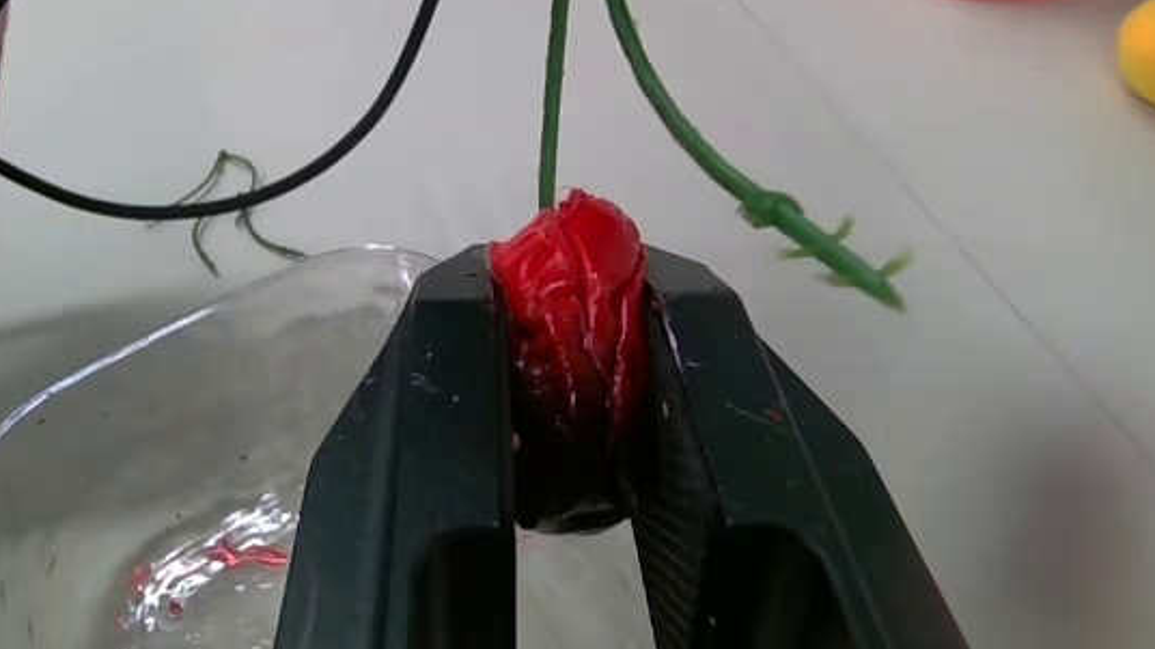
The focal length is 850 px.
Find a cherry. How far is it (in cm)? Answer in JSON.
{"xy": [565, 287], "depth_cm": 7.7}
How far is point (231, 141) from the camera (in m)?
0.392
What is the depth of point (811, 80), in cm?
41.9
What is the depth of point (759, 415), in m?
0.064
